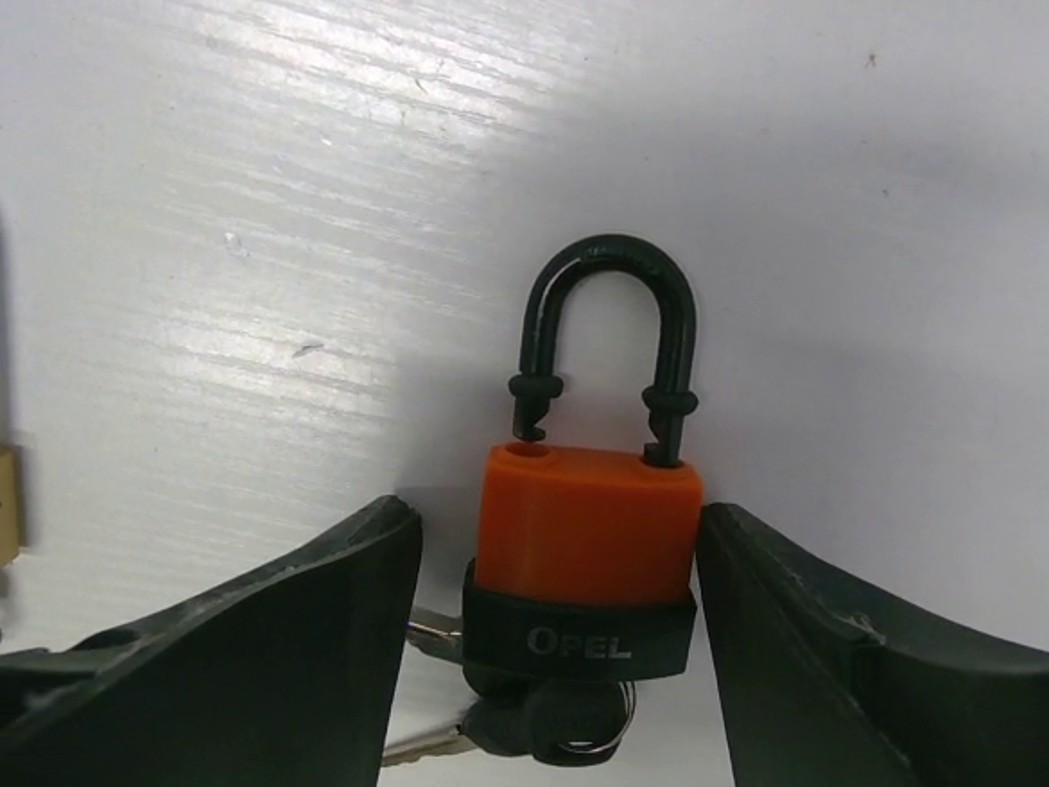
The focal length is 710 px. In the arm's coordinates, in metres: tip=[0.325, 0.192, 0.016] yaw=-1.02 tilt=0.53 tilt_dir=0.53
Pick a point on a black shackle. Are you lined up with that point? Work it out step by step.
Black shackle: at (675, 341)
Spot straight below the gripper: (557, 512)
Error right in the picture ≈ 0.023 m
Error up in the picture ≈ 0.037 m
Picture right, in the arm's axes = (cos(yaw), sin(yaw)) = (cos(-1.02), sin(-1.02)) = (0.523, -0.852)
Picture up, in the arm's axes = (-sin(yaw), cos(yaw)) = (0.852, 0.523)
Move = error right * picture right + error up * picture up = 0.023 * (0.523, -0.852) + 0.037 * (0.852, 0.523) = (0.044, 0.000) m
New position = tip + move = (0.325, 0.192) + (0.044, 0.000) = (0.369, 0.192) m
Distance to move = sqrt(0.044^2 + 0.000^2) = 0.044 m
Lined up (within 0.02 m)? 0.044 >= 0.02, so no
